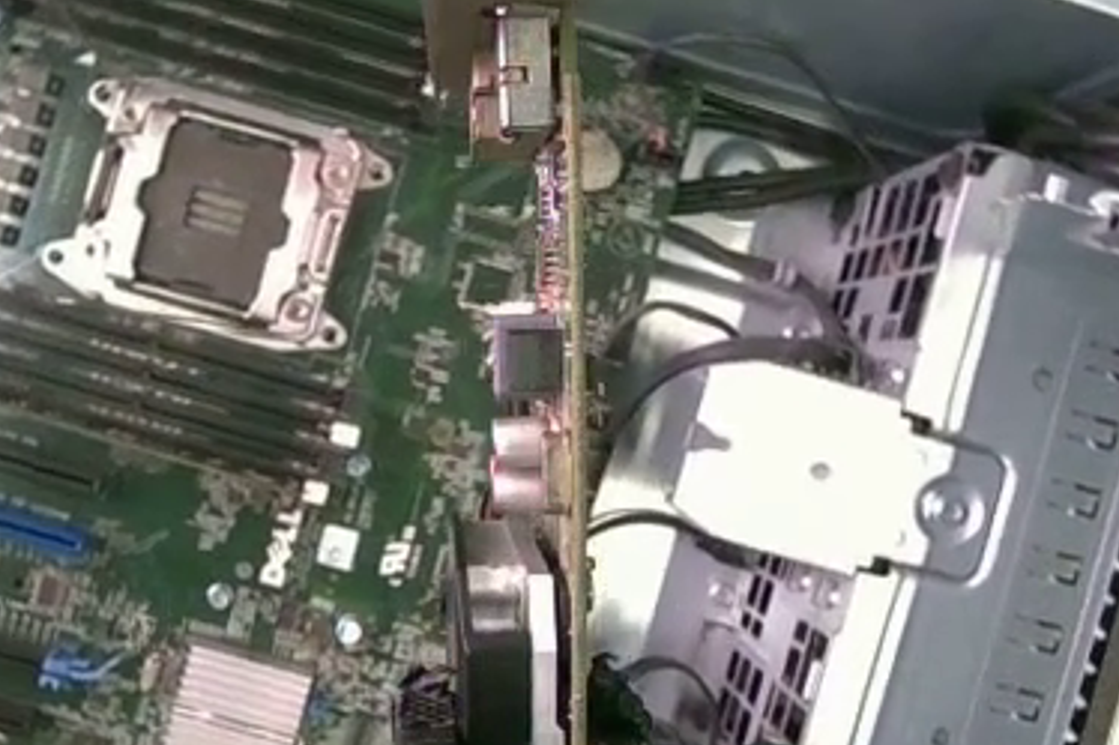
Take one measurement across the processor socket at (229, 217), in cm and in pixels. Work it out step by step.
Actual size: about 8.4 cm
Edges: (90, 179), (338, 247)
Apparent size = sqrt((338 - 90)^2 + (247 - 179)^2) = 257 px
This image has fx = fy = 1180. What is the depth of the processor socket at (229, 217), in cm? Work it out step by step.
Depth = focal length * actual size / apparent size = 1180 * 8.4 / 257 = 38.6 cm
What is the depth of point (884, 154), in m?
0.395
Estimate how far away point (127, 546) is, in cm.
38.7
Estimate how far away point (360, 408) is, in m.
0.389
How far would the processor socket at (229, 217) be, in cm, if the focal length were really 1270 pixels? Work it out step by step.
Depth = focal length * actual size / apparent size = 1270 * 8.4 / 257 = 41.5 cm
